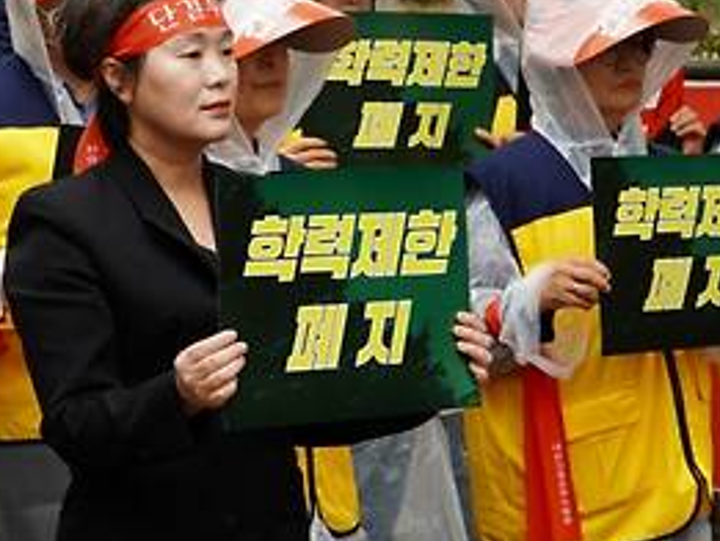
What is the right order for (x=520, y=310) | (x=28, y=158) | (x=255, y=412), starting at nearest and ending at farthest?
1. (x=255, y=412)
2. (x=520, y=310)
3. (x=28, y=158)

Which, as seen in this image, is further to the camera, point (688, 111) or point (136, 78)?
point (688, 111)

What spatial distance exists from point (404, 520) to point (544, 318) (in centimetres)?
160

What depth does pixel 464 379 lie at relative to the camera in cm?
451

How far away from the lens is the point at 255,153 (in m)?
5.53

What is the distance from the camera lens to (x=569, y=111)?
5.57 meters

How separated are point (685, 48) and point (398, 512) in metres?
1.54

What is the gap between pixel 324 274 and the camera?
430 cm

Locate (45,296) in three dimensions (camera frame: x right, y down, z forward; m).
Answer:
(-0.44, 0.04, 4.32)

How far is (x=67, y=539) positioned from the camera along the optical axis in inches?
174

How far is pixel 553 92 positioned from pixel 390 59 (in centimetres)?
108

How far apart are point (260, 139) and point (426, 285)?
3.97 feet

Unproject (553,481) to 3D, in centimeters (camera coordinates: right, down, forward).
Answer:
(34, 37, 547)

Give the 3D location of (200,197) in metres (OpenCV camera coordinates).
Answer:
(-0.24, -0.11, 4.53)

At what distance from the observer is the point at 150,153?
14.8 ft

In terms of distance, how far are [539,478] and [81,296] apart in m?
1.42

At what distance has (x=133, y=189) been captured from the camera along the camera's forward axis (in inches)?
174

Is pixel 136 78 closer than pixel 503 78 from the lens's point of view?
Yes

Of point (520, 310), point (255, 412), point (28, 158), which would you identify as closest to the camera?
point (255, 412)

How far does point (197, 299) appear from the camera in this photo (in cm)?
436

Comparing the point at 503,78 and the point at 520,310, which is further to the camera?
the point at 503,78

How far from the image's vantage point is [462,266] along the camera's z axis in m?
4.55

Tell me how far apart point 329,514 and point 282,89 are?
2.58ft
